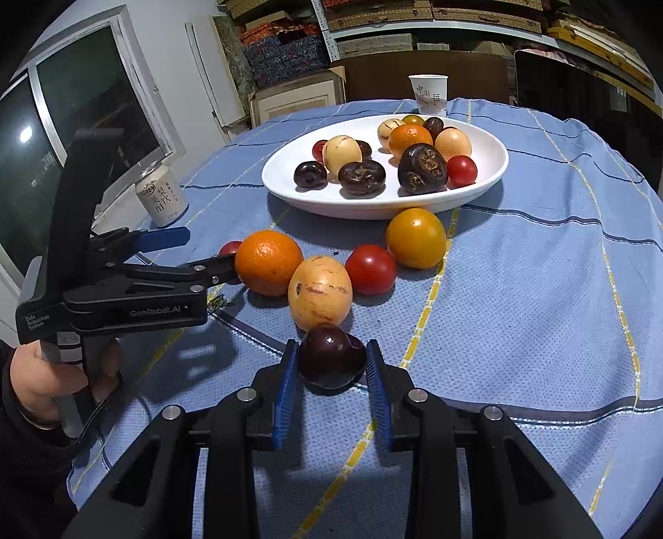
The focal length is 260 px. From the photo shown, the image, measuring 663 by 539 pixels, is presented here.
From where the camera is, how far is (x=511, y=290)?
132 millimetres

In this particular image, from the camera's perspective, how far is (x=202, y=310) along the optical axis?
0.380 feet

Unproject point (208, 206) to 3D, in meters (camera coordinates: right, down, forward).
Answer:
(-0.176, -0.108, 0.318)

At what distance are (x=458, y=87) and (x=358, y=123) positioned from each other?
1008 millimetres

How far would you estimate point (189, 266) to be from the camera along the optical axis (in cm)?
13.6

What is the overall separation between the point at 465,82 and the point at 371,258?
49.68 inches

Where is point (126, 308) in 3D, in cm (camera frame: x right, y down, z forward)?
(-9.8, 1.2, 9.2)

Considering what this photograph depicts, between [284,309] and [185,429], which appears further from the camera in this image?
[284,309]

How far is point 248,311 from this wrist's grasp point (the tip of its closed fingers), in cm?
7.7

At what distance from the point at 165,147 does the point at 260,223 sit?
1371 mm

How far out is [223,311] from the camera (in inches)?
7.05

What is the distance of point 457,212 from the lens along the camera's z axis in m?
0.19

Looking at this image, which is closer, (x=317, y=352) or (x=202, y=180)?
(x=317, y=352)

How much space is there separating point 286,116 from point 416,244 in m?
0.66

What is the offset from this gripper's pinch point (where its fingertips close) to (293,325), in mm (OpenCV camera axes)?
(-26, -10, 28)

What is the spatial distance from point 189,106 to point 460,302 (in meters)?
1.58

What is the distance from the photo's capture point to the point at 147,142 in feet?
3.13

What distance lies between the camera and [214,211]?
297 millimetres

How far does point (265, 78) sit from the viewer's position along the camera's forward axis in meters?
1.21

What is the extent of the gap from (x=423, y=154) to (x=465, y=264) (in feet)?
0.31

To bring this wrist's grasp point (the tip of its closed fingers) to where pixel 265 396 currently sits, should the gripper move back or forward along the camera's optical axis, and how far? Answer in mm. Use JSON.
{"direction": "back", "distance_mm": 51}

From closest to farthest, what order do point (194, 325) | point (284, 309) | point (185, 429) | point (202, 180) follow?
point (185, 429), point (194, 325), point (284, 309), point (202, 180)

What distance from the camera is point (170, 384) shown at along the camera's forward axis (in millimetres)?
145

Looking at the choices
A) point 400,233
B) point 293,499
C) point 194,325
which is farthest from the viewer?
point 400,233

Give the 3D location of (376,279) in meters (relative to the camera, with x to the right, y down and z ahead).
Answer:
(0.024, -0.002, 0.141)

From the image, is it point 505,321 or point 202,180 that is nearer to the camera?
point 505,321

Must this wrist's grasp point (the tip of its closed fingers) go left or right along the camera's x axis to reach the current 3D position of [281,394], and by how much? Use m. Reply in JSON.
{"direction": "left", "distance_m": 0.019}
